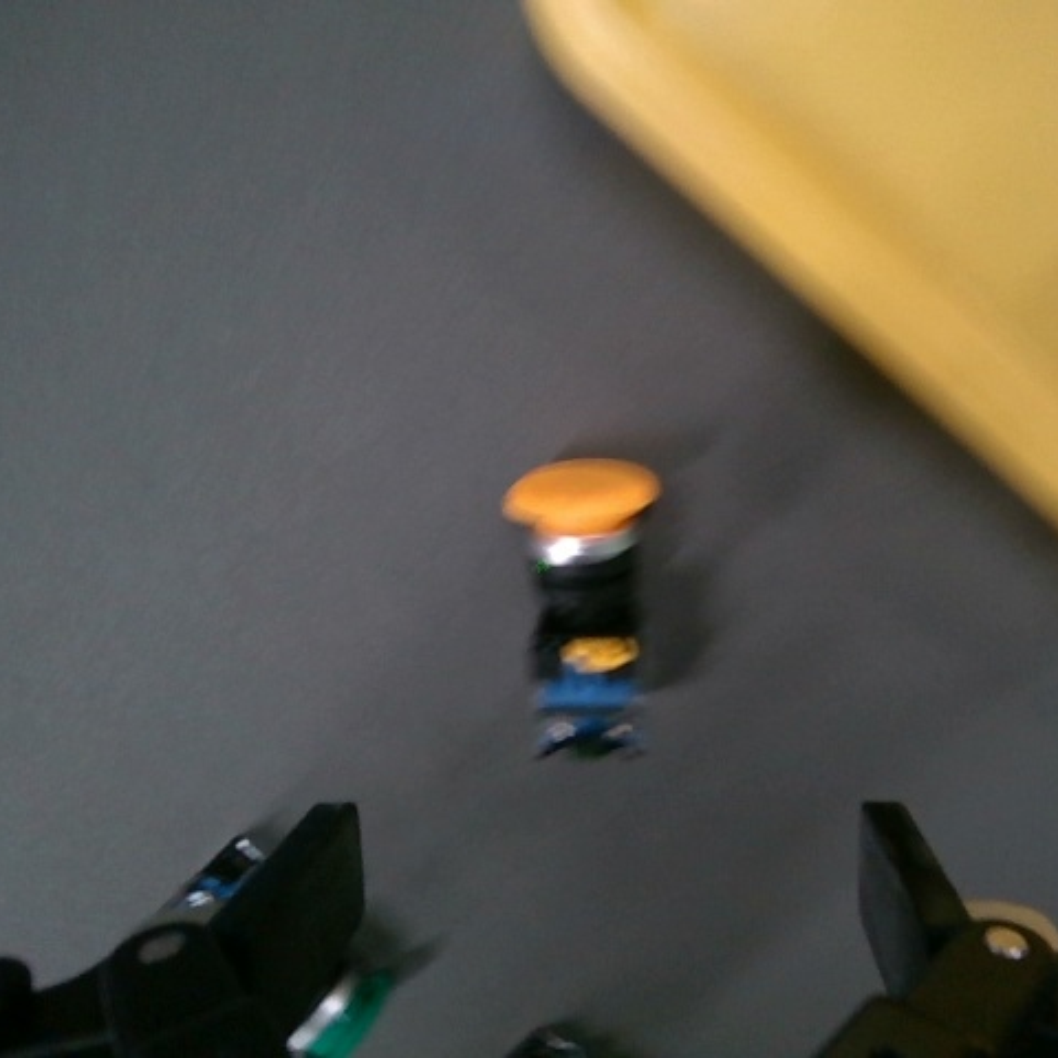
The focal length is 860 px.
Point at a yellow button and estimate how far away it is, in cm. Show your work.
Location: (578, 497)
Edges: (505, 497), (655, 497)
Span in the image = 655 - 505 = 150 px
Actual span ≈ 3.9 cm
Distance from the camera = focal length * actual span / span in the image = 860 * 3.9 / 150 = 22.4 cm
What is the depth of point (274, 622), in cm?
26.6
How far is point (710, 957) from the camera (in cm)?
30.6
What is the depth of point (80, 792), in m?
0.290
